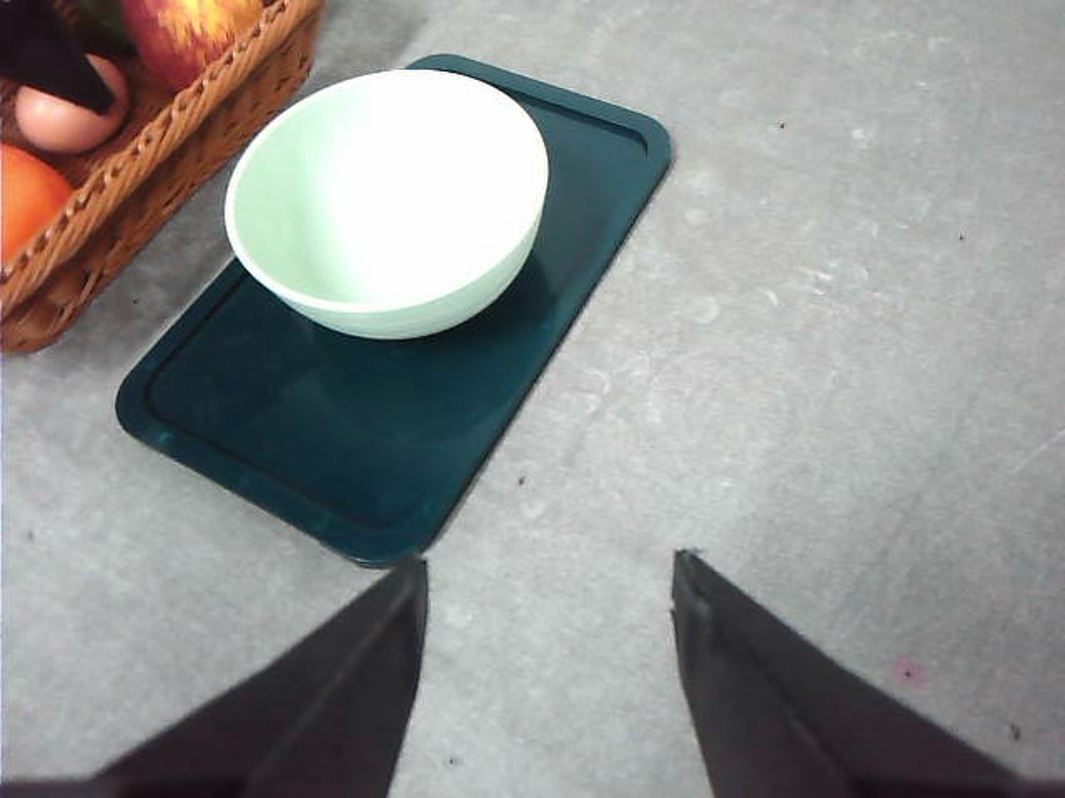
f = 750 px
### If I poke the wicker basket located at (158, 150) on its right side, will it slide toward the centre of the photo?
No

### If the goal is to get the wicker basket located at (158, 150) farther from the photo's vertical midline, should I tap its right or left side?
Right

